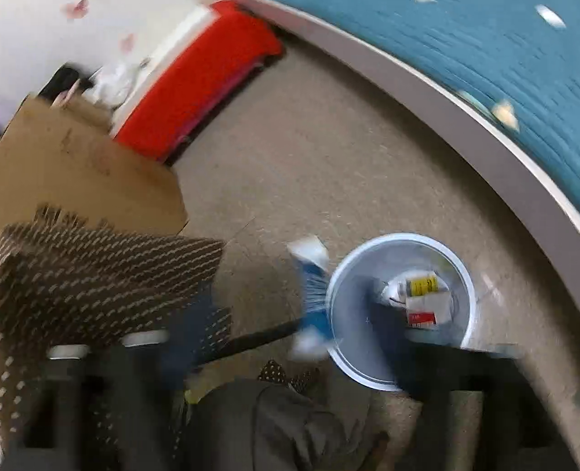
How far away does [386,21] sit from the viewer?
0.33 m

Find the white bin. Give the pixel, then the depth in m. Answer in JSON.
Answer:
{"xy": [346, 363], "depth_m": 0.413}

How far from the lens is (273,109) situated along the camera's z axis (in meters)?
1.04

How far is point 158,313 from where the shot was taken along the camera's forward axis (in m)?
0.27

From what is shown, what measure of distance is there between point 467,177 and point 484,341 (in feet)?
1.35

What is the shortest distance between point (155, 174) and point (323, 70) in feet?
2.77

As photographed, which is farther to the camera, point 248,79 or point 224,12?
point 248,79

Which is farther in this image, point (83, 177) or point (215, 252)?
point (83, 177)

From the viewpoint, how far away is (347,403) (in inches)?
24.74

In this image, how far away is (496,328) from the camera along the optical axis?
499 mm

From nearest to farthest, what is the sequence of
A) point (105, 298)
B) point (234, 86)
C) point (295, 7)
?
1. point (105, 298)
2. point (295, 7)
3. point (234, 86)

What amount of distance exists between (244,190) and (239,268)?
0.29 m

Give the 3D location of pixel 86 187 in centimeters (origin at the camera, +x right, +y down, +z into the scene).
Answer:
(-71.8, -15.4, 78.8)

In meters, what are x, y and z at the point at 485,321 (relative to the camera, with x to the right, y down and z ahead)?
(0.455, 0.213, 0.520)

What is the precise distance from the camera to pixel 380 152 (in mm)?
758

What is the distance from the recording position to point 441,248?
383 mm

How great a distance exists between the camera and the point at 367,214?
743 mm

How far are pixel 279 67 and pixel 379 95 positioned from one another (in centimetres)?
54.1
